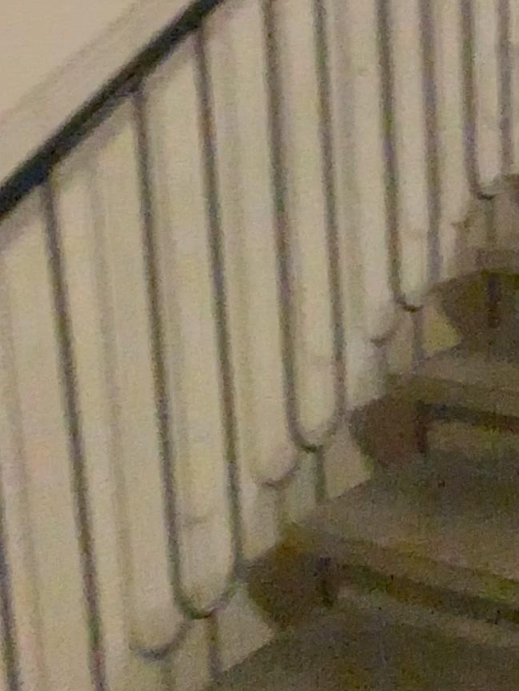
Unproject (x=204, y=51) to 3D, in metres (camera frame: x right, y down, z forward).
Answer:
(-0.09, -0.47, 2.02)

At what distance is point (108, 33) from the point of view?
1867mm

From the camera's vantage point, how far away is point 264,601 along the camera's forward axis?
216 cm

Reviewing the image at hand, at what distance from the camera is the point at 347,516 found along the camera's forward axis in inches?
81.9

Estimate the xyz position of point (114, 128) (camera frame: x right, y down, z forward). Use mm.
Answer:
(-217, -325, 1899)

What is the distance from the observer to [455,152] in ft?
8.50

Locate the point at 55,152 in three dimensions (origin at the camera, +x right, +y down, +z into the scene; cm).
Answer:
(-29, -28, 182)

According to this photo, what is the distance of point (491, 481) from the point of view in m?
2.12

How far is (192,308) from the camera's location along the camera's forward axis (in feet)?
6.78

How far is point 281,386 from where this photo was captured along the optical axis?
226cm

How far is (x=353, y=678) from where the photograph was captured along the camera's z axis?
1859mm

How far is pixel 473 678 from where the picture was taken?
181cm

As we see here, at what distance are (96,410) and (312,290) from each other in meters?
0.53
